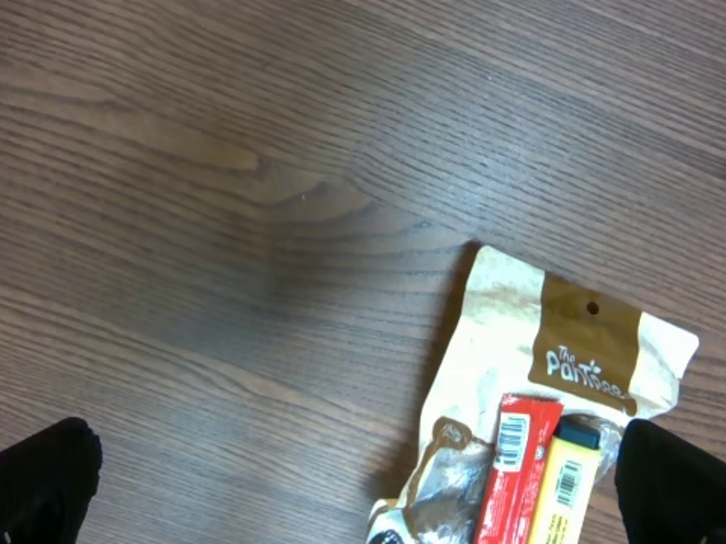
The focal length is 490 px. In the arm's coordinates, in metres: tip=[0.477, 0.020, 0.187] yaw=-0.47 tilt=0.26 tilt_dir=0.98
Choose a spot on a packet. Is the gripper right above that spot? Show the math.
Packet: pixel (552, 342)
Going straight down, the gripper lands at: (337, 266)
Offset right in the picture ≈ 0.117 m
Offset up in the picture ≈ -0.035 m
Picture right, in the arm's axes = (cos(yaw), sin(yaw)) = (cos(-0.47), sin(-0.47)) = (0.892, -0.453)
Picture up, in the arm's axes = (-sin(yaw), cos(yaw)) = (0.453, 0.892)
Move = offset right * picture right + offset up * picture up = 0.117 * (0.892, -0.453) + (-0.035) * (0.453, 0.892) = (0.089, -0.084) m
New position = tip + move = (0.477, 0.020) + (0.089, -0.084) = (0.566, -0.064) m
Distance to move = sqrt(0.089^2 + (-0.084)^2) = 0.122 m
Lined up (within 0.02 m)? 0.122 >= 0.02, so no
